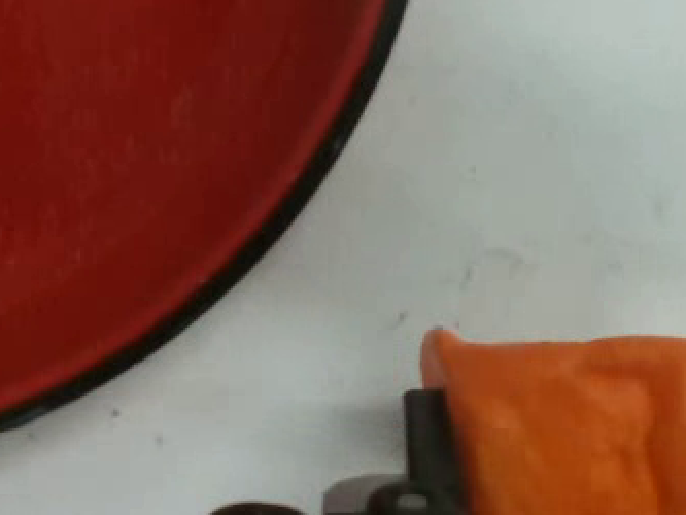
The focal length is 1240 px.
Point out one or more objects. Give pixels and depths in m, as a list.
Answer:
- red plate [46, 87]: 0.266 m

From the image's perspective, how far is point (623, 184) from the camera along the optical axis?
10.32 inches

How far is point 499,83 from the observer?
0.866 ft

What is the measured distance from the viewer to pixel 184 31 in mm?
264

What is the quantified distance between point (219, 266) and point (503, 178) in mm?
63

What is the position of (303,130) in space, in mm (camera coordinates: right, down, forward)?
(-8, -26, 254)

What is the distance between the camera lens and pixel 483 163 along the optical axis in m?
0.264

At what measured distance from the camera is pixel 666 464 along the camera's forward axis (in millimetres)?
161

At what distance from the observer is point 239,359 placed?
267mm

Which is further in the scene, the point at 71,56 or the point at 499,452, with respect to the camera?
the point at 71,56

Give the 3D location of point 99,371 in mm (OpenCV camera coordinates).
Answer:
(-50, 24, 262)

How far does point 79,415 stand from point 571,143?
12.0 cm

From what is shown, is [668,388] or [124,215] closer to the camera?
[668,388]

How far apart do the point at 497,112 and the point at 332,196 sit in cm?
4.0

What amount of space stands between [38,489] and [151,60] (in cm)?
9.4

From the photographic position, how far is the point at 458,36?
0.868 feet

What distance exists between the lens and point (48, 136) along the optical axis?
266 millimetres
